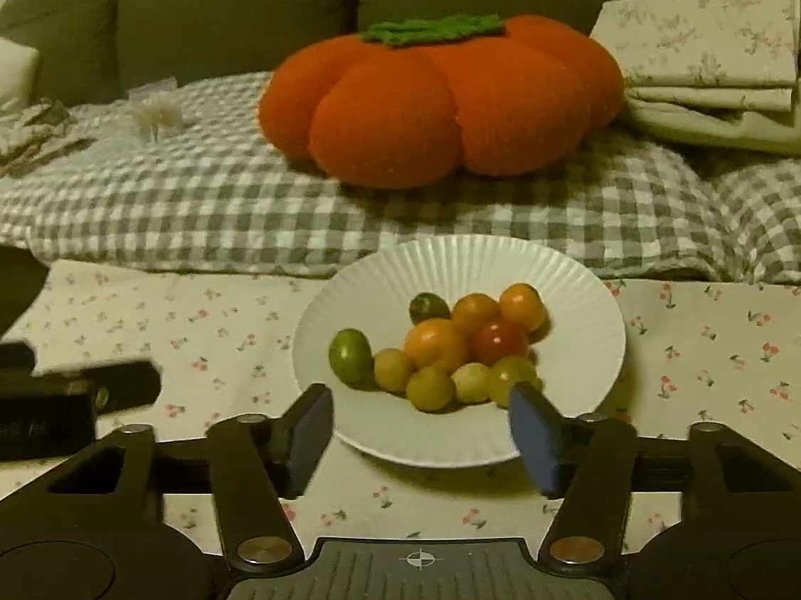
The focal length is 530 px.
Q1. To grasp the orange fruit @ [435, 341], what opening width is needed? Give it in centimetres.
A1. Roughly 3.5cm

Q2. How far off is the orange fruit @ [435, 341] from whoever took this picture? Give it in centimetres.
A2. Roughly 32.8cm

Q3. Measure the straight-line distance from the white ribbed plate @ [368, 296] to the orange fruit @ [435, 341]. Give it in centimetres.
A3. Roughly 8.1cm

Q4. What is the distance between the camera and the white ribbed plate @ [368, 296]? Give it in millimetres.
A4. Roughly 389mm

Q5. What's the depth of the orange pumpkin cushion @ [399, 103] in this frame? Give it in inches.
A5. Roughly 16.0in

